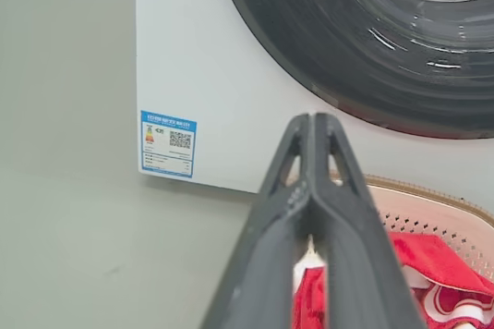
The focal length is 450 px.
the blue-edged label width: 2.8 in
range to the blue-edged label: 22.5 in
